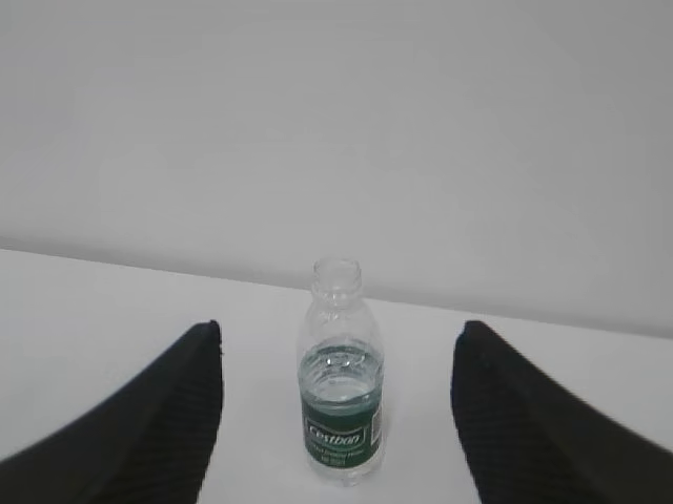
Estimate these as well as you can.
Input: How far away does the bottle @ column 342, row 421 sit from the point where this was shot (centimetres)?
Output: 33.8 centimetres
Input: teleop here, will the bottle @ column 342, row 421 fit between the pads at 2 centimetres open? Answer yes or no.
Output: no
